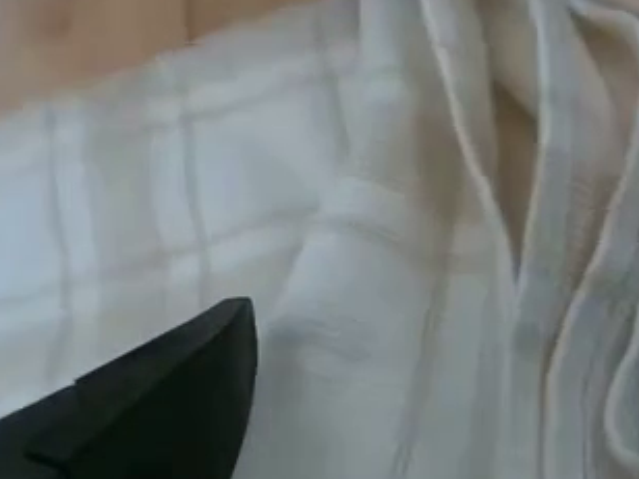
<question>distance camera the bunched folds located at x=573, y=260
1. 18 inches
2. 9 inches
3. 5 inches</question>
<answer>3</answer>
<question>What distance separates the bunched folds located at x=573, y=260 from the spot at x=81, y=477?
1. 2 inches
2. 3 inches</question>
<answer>2</answer>
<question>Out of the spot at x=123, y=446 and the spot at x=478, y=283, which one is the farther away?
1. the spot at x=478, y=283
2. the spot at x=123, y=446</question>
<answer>1</answer>
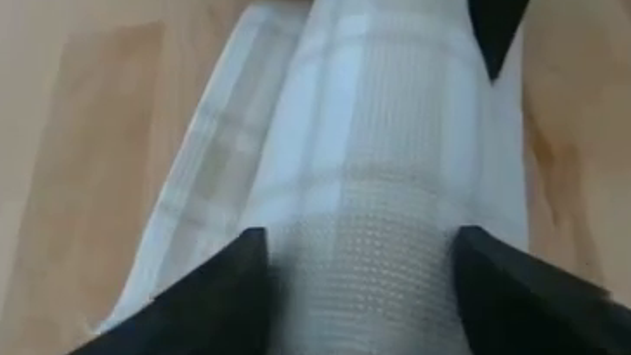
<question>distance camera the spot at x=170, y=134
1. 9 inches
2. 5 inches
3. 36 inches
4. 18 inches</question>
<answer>1</answer>
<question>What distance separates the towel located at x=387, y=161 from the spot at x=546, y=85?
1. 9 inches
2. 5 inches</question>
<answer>2</answer>
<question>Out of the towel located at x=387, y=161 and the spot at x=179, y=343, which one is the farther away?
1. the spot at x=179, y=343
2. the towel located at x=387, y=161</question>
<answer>2</answer>
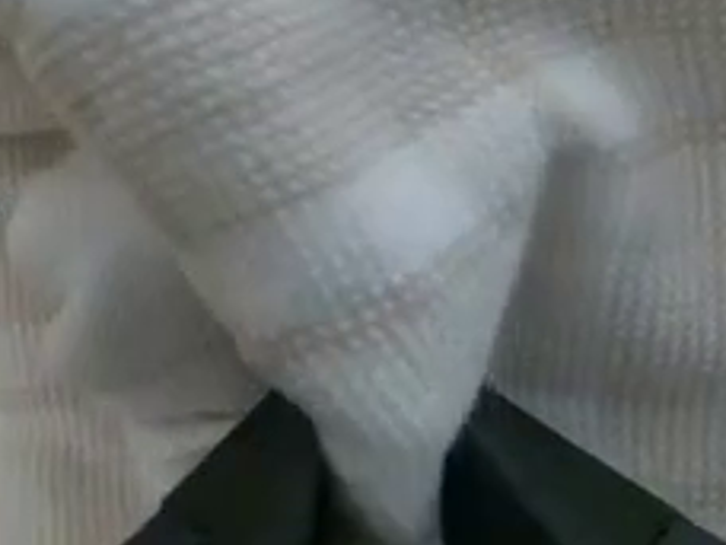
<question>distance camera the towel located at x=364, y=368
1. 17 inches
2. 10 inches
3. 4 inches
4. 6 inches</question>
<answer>3</answer>
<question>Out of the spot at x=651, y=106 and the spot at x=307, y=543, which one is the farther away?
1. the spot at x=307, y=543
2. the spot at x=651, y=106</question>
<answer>2</answer>
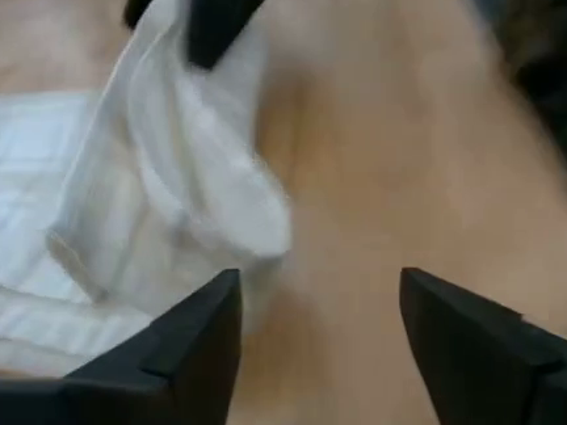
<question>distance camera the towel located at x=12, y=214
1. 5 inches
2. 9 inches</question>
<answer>2</answer>
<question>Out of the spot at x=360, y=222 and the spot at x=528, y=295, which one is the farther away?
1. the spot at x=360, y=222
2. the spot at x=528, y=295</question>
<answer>1</answer>
